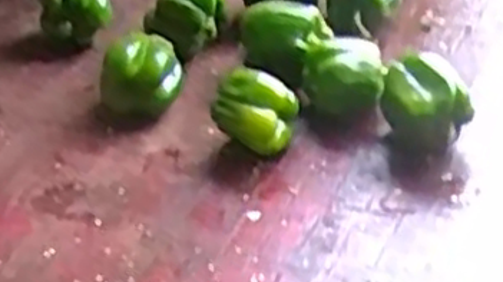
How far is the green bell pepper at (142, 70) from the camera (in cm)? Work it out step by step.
Edge pixels: (141, 32), (142, 119)
Physical size ≈ 8.4 cm
Size in the image = √((142 − 141)² + (119 − 32)²) = 87 px
Focal length ≈ 960 px
Distance = focal length × physical size / size in the image = 960 × 8.4 / 87 = 92.7 cm
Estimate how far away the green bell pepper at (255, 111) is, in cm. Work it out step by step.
Edge pixels: (216, 89), (294, 130)
Physical size ≈ 8.0 cm
Size in the image = √((294 − 216)² + (130 − 89)²) = 88 px
Distance = focal length × physical size / size in the image = 960 × 8.0 / 88 = 87.3 cm
